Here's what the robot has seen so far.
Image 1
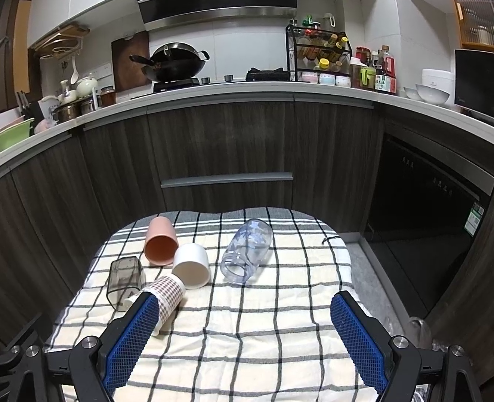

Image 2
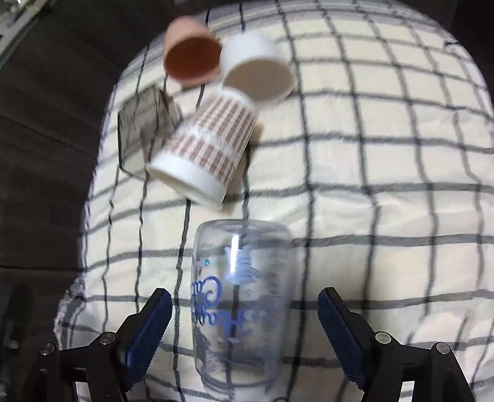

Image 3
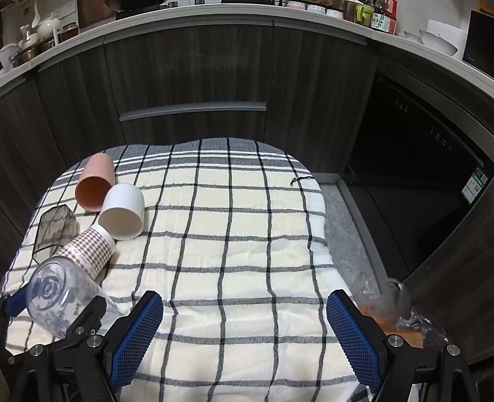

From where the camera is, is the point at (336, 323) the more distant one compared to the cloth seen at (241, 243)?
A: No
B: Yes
A
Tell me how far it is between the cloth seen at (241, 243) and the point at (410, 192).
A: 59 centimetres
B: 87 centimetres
A
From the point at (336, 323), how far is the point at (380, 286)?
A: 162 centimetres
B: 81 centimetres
B
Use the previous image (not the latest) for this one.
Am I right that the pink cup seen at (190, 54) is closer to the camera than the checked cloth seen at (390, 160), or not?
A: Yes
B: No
B
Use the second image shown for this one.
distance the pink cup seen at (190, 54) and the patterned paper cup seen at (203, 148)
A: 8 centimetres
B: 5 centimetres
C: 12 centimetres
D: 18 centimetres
D
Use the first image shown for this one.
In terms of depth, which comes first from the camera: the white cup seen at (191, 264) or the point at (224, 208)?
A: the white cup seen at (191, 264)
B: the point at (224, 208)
A
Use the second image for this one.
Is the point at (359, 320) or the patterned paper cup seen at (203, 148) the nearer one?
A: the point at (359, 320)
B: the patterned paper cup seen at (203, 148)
A
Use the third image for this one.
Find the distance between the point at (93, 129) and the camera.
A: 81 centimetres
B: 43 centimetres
A
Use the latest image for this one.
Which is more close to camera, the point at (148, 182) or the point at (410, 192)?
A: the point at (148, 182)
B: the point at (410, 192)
A
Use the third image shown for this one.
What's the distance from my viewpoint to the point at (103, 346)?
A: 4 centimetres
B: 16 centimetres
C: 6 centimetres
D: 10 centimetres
C
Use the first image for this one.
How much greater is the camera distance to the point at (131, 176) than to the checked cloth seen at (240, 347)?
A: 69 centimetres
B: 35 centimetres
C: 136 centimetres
A
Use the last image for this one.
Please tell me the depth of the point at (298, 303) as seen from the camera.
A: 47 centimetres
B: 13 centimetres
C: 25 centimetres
C
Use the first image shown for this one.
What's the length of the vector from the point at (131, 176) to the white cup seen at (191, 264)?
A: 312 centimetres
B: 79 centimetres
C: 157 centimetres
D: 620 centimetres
B
